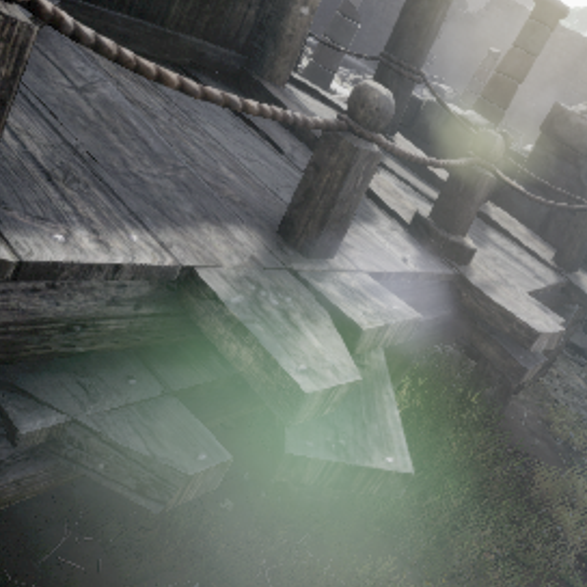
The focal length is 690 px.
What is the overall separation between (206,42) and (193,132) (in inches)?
58.0

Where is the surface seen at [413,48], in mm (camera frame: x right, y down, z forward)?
(1161, -2403, 6436)

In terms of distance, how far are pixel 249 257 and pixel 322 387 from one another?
686 mm

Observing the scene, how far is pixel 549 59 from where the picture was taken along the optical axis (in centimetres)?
3517

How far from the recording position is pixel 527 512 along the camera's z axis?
18.4 feet

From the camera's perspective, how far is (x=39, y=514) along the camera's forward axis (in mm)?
3876

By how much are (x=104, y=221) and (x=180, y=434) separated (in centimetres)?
70

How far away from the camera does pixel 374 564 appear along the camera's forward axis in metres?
4.67

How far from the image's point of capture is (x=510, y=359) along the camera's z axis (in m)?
3.91

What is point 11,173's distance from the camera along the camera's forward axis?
89.0 inches

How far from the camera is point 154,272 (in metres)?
2.23

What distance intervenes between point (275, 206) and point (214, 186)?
12.7 inches

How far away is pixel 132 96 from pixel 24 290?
6.27 feet

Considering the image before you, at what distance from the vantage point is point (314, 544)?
14.5 feet

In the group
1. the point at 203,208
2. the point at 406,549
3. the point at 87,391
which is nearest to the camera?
the point at 87,391

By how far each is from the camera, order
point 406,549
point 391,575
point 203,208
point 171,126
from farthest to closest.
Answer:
point 406,549 > point 391,575 > point 171,126 > point 203,208

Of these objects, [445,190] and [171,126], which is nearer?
[171,126]

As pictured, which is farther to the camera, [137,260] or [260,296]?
[260,296]

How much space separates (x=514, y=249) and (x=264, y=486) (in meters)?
2.79

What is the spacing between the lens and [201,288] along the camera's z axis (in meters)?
2.31

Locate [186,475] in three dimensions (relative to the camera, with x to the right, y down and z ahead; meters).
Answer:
(-0.28, 0.52, 2.22)

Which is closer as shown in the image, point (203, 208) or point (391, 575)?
point (203, 208)

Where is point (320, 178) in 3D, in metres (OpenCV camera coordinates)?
(0.12, -0.48, 2.83)
